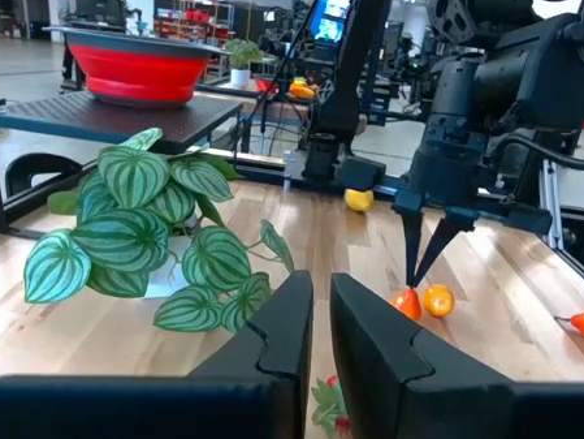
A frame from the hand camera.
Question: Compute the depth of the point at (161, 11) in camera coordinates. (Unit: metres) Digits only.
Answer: 3.442

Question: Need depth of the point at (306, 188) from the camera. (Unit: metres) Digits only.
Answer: 0.811

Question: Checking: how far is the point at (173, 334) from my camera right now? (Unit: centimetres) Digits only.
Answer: 37.0

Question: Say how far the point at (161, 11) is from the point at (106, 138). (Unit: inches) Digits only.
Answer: 139.0

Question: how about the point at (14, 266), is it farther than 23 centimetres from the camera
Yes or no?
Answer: yes

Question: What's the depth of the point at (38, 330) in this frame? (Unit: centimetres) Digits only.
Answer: 35.1

